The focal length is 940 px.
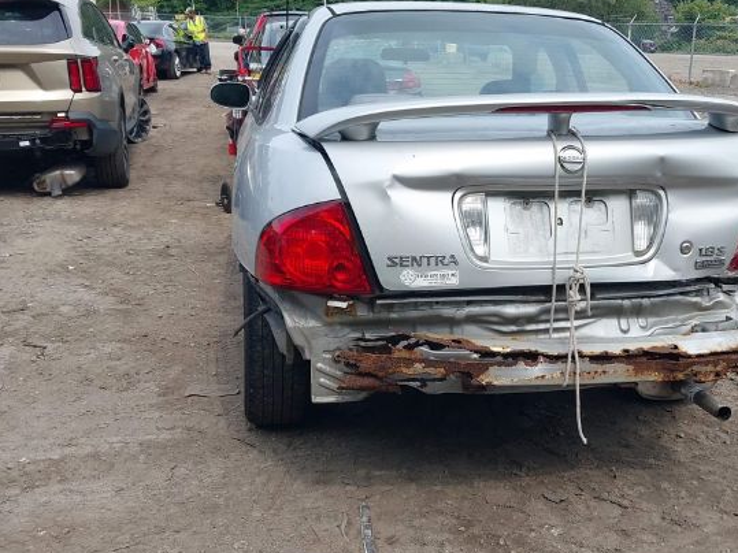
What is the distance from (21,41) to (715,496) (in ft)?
23.1

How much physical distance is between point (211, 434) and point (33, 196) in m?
5.78

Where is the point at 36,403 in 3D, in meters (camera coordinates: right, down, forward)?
(-1.45, 0.55, 4.23)

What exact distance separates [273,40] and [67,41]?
6.49 metres

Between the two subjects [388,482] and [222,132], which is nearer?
[388,482]

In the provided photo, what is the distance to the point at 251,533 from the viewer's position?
3054 millimetres

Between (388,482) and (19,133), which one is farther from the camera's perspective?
(19,133)

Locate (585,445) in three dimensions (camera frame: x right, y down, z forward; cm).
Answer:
(85, 66, 361)

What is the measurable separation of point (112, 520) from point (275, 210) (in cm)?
116

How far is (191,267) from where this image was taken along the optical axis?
21.4ft

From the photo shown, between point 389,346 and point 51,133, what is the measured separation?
6191 millimetres

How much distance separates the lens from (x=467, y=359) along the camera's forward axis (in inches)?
114

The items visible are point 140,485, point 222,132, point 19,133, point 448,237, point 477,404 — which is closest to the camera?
point 448,237

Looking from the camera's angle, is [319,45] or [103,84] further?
[103,84]

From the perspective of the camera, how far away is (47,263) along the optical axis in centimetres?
656

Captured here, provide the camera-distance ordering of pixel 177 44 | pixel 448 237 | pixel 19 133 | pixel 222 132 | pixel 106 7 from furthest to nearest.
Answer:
pixel 106 7
pixel 177 44
pixel 222 132
pixel 19 133
pixel 448 237

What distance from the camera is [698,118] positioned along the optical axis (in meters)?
3.54

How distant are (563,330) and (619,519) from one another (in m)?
0.67

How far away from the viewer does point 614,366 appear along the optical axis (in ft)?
9.69

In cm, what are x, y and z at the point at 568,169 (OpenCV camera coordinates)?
(63, -34, 292)

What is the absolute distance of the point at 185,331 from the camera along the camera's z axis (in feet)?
16.9

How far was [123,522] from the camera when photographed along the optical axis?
10.4 ft

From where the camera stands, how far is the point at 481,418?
12.8 feet
